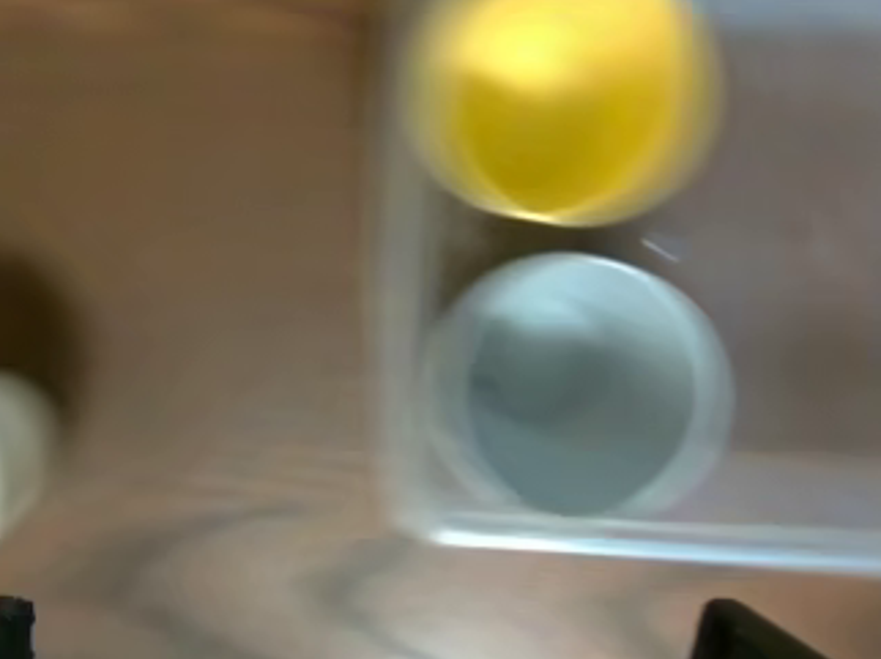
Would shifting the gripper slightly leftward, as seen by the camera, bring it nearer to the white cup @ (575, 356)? No
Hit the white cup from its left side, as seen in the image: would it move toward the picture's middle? No
